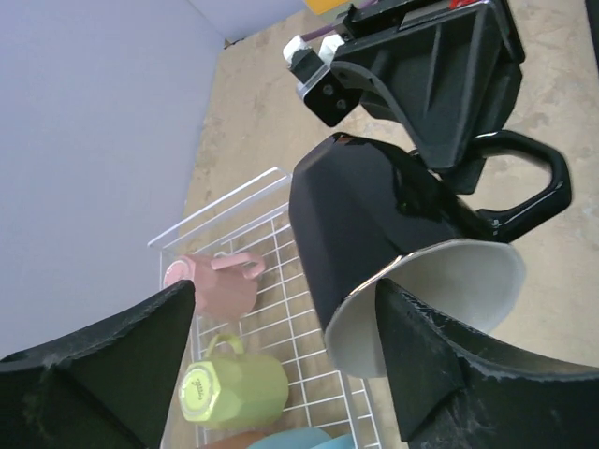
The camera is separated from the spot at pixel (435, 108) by 0.179 m.
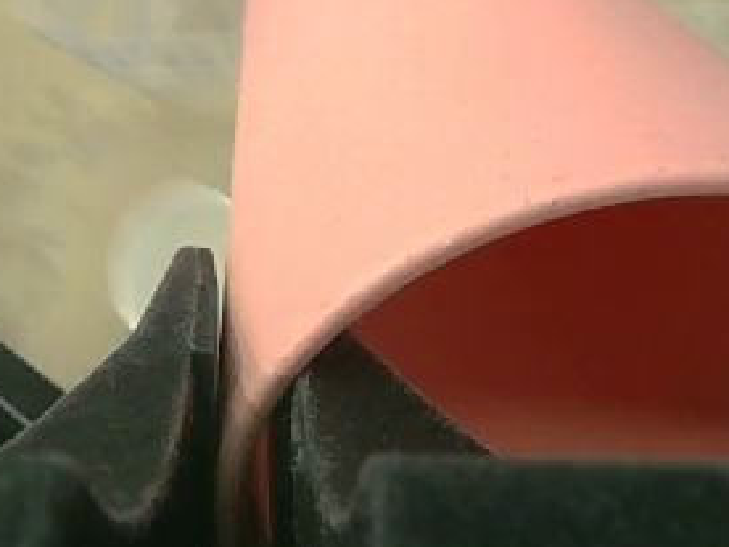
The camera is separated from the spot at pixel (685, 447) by 0.157 m.
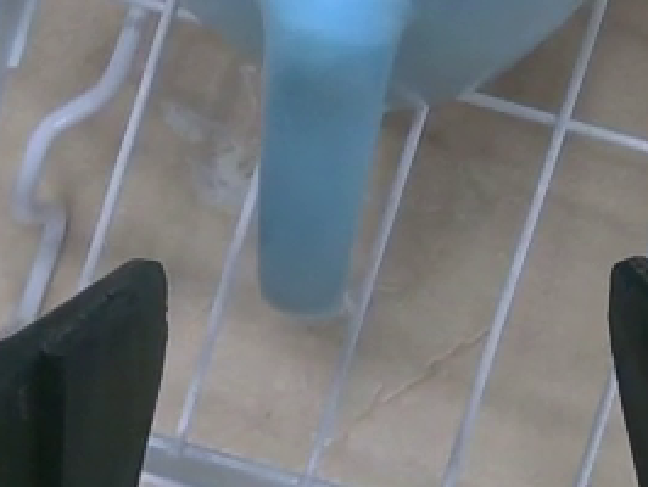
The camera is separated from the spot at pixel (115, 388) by 0.128 m.
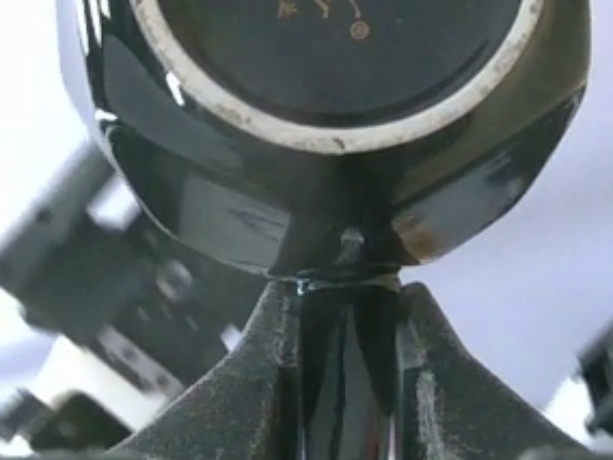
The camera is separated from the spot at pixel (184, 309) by 0.407 m.
